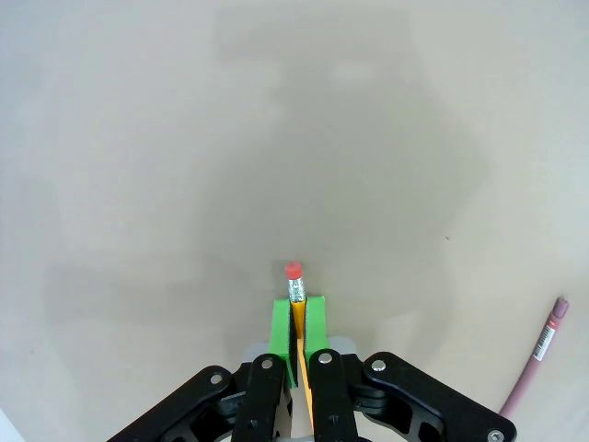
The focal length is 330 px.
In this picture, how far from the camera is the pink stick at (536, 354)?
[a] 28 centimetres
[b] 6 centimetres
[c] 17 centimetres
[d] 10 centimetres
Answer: [c]
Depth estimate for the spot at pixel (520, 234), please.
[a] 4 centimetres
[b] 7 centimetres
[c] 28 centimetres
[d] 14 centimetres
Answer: [d]
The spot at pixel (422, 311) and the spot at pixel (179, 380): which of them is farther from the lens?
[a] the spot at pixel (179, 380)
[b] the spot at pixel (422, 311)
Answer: [a]
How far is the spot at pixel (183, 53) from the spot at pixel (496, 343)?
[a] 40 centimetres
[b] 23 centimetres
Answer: [b]
